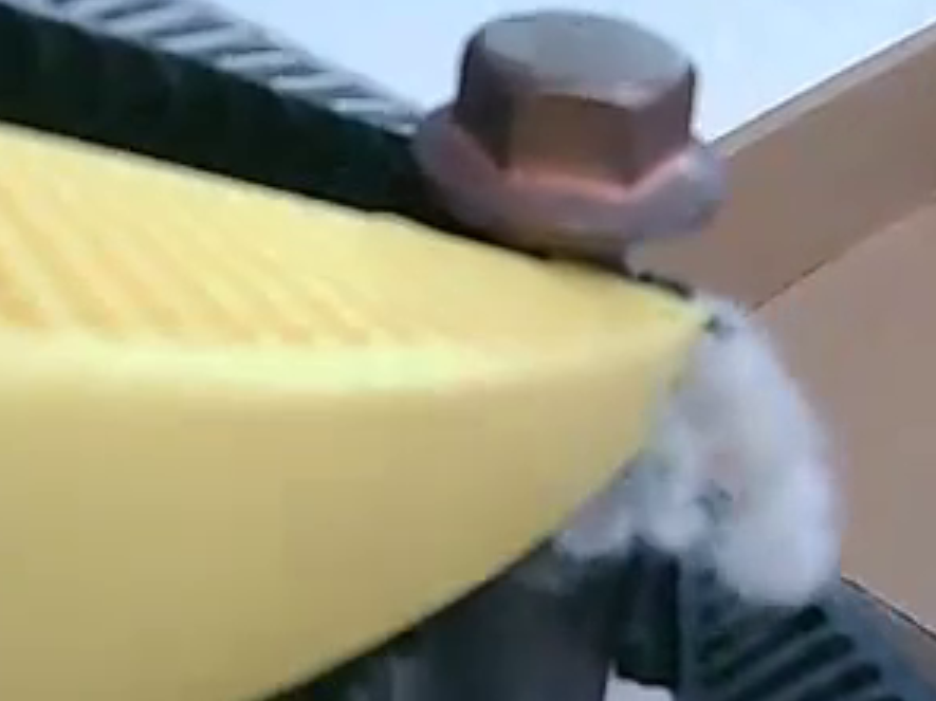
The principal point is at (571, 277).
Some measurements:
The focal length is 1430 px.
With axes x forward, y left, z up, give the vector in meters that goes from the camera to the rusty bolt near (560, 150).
[0.087, 0.000, 0.008]
